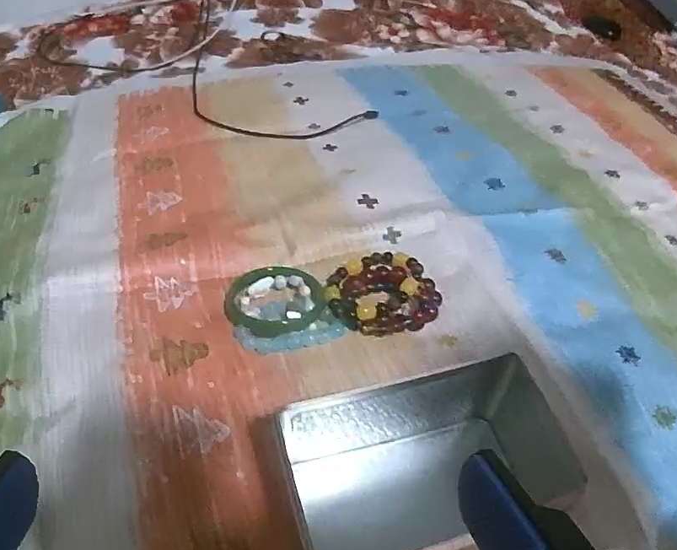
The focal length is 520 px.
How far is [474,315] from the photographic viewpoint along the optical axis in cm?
38.9

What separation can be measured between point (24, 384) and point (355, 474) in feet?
0.78

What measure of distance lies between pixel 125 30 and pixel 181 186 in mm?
520

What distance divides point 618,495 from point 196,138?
53.3cm

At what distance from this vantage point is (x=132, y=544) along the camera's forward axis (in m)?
0.23

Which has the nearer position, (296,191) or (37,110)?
(296,191)

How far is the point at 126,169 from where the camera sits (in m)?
0.51

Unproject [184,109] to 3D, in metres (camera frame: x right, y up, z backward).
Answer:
(-0.189, 0.213, -0.615)

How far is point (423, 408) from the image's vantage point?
28.1cm

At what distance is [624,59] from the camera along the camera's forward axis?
92.8cm

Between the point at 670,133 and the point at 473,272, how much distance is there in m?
0.57

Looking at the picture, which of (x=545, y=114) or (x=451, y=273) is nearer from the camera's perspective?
(x=451, y=273)

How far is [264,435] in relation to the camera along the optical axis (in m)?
0.30

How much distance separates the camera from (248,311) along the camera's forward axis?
37.8cm

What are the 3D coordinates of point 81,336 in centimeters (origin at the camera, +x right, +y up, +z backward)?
(-18.8, -4.4, -34.5)

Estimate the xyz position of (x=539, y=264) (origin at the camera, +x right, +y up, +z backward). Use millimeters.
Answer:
(176, 11, -430)

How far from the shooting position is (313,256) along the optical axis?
42.7cm

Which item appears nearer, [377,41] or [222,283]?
[222,283]

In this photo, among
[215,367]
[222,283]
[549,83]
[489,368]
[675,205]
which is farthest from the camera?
[549,83]

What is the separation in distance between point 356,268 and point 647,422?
0.26 m

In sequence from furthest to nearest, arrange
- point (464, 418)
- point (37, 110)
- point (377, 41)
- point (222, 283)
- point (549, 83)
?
point (377, 41) > point (549, 83) > point (37, 110) > point (222, 283) > point (464, 418)

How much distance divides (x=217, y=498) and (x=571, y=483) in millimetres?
190

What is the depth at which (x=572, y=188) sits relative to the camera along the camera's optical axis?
532 mm
